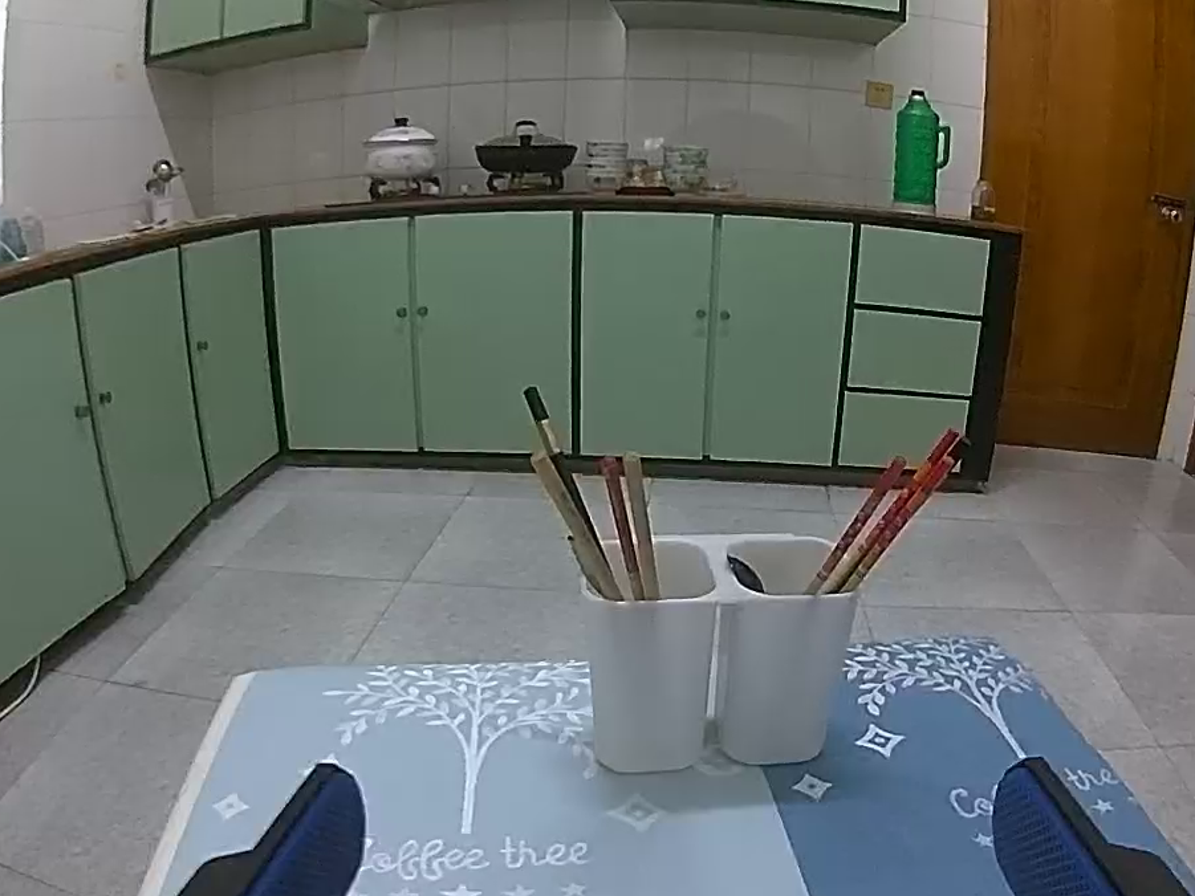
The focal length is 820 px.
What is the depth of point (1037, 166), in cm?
235.9
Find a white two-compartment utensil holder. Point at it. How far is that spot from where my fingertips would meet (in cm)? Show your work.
Where the fingertips would meet: pixel (675, 748), depth ≈ 13.1 cm
White two-compartment utensil holder: pixel (651, 650), depth ≈ 42.6 cm
Ahead = object depth - fingertip depth = 42.6 - 13.1 = 29.5 cm
Right of the fingertips ≈ -1.3 cm
Down from the fingertips ≈ 2.5 cm
Straight-line distance = √(ahead² + right² + down²) = √(29.5² + (-1.3)² + 2.5²) = 29.6 cm
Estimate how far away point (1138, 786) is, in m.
1.157
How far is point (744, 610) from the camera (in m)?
0.423
